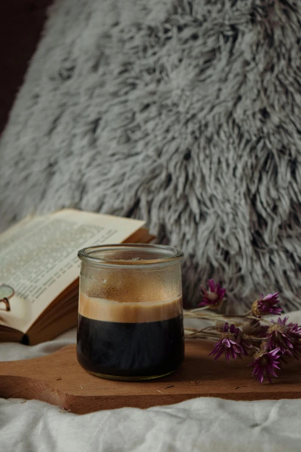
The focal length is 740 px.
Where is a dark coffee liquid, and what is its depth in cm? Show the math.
Position in the image: (130, 347)
Edges: (77, 347), (183, 347)
Apparent size = 183 - 77 = 106 px
Physical size: about 7.0 cm
Distance = focal length * physical size / apparent size = 740 * 7.0 / 106 = 48.9 cm
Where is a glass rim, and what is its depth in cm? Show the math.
Position in the image: (131, 261)
Edges: (77, 254), (182, 254)
Apparent size = 182 - 77 = 105 px
Physical size: about 7.1 cm
Distance = focal length * physical size / apparent size = 740 * 7.1 / 105 = 50.0 cm
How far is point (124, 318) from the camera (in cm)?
48.3
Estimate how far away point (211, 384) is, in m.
0.485
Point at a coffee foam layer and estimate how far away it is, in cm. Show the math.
Position in the image: (129, 309)
Edges: (78, 308), (181, 312)
Apparent size = sqrt((181 - 78)^2 + (312 - 308)^2) = 103 px
Physical size: about 6.7 cm
Distance = focal length * physical size / apparent size = 740 * 6.7 / 103 = 48.1 cm
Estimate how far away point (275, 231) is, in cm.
64.7
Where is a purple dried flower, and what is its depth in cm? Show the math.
Position in the image: (230, 343)
Edges: (215, 360), (239, 329)
Apparent size = sqrt((239 - 215)^2 + (360 - 329)^2) = 39 px
Physical size: about 2.6 cm
Distance = focal length * physical size / apparent size = 740 * 2.6 / 39 = 49.3 cm
